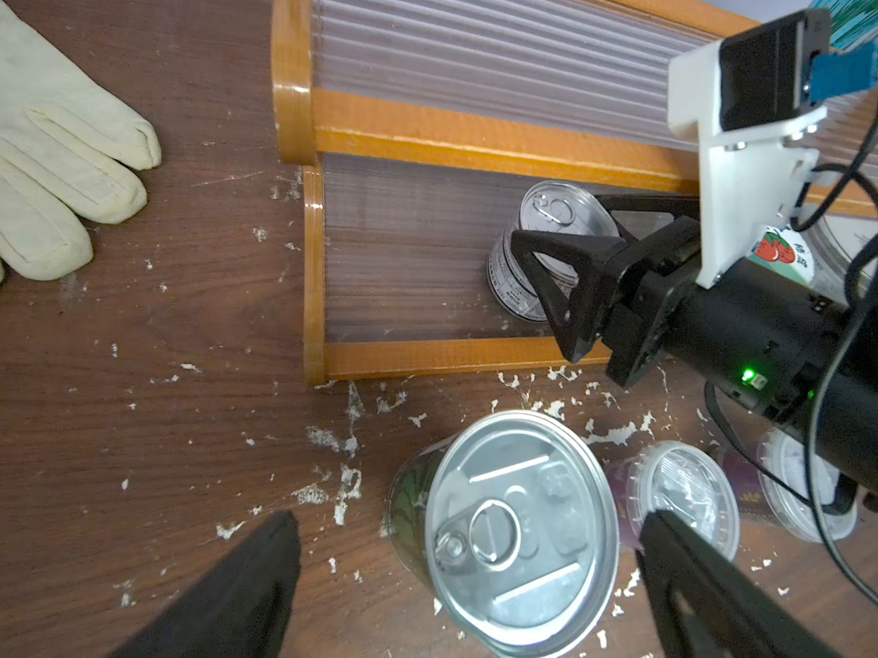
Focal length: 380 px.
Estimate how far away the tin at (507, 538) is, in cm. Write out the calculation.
Real size: about 7.5 cm
Edge pixels: (440, 600), (595, 459)
Apparent size = sqrt((595 - 440)^2 + (600 - 459)^2) = 210 px
Distance = focal length * real size / apparent size = 380 * 7.5 / 210 = 13.6 cm
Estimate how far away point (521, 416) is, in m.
0.150
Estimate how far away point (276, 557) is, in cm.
8.4
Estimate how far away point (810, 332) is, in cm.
14.5
